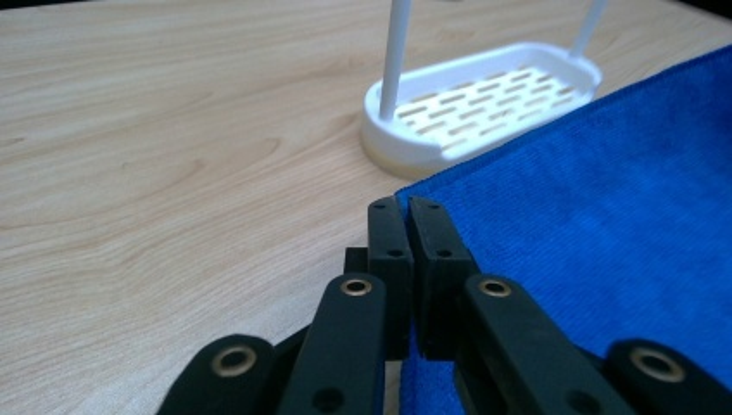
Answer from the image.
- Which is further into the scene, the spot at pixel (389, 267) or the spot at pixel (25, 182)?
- the spot at pixel (25, 182)
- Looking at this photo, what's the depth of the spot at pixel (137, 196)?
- 0.174 m
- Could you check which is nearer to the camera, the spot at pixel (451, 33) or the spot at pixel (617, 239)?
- the spot at pixel (617, 239)
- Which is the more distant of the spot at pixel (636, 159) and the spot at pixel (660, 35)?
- the spot at pixel (660, 35)
